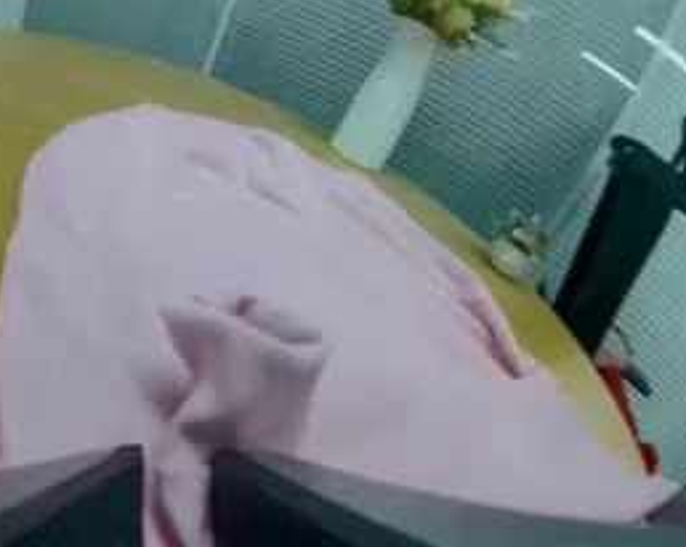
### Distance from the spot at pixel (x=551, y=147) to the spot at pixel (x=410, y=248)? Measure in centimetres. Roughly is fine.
85cm

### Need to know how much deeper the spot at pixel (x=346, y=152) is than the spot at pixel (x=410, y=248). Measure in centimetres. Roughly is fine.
26cm

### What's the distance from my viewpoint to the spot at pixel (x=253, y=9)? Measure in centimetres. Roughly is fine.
105cm

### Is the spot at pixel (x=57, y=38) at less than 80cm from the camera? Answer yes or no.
yes

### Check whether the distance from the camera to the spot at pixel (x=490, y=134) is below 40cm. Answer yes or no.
no

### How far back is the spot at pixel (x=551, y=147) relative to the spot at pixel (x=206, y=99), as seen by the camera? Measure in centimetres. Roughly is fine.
48cm

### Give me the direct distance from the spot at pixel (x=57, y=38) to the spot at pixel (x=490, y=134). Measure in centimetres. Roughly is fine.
100cm

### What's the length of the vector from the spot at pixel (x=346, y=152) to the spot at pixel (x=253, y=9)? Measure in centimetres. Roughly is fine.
76cm

